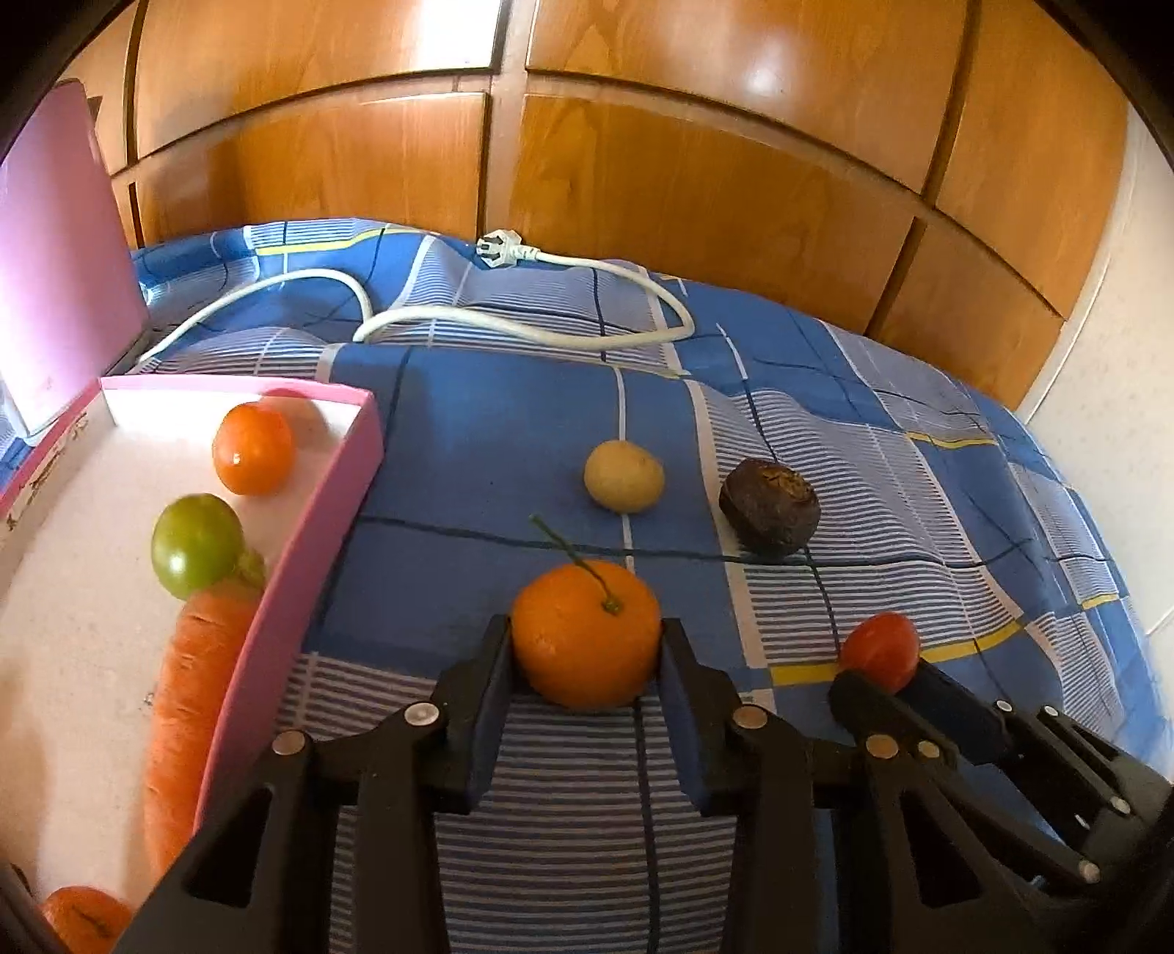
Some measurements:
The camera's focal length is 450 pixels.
With pixel columns counted from the left edge, is the carrot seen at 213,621's column minus the centre column negative or positive? Format: JSON
=> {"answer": "negative"}
Which of the green fruit seen at 197,541 or the orange seen at 588,657 would come nearer the other if slid leftward in the camera's view? Format: JSON
=> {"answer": "the orange"}
In a horizontally flipped copy of this photo, which side would the orange seen at 588,657 be on compared with the carrot, left or right? Format: JSON
=> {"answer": "left"}
Which image direction, right or left, takes a centred tool away from the green fruit seen at 197,541? Format: JSON
=> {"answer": "right"}
